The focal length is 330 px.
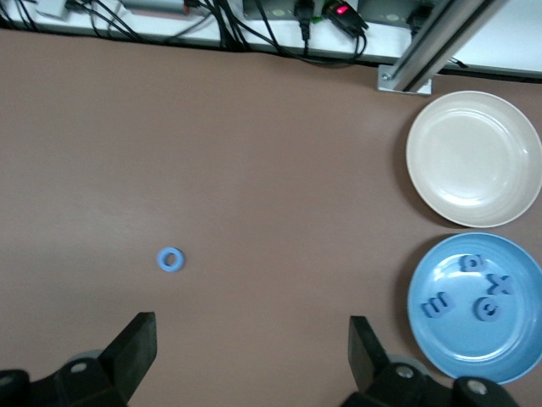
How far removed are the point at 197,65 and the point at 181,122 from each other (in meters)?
0.09

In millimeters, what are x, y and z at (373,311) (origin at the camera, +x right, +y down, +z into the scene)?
(135, 142, 445)

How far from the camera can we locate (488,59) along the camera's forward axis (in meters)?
0.49

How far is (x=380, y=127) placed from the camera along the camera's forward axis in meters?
0.48

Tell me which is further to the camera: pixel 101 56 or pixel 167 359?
pixel 101 56

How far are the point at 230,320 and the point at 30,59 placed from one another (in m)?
0.47

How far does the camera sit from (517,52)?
49.6 cm

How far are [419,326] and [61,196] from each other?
0.52 m

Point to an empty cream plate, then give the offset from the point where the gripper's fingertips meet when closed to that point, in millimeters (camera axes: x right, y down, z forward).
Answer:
(473, 157), offset (304, -135, 313)

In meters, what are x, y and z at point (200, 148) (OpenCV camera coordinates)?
(-0.104, -0.083, 0.465)

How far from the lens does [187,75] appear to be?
0.48 m

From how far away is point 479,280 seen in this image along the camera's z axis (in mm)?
451

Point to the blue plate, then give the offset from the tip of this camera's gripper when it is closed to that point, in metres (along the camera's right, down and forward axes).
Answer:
(473,348), offset (0.280, 0.127, 0.273)

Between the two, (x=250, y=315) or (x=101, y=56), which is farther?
(x=101, y=56)

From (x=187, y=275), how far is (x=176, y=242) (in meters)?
0.05

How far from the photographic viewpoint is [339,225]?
45.9 centimetres

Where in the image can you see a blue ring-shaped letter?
(172, 259)

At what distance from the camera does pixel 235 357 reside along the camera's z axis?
0.43 meters

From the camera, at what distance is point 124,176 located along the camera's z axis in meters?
0.46
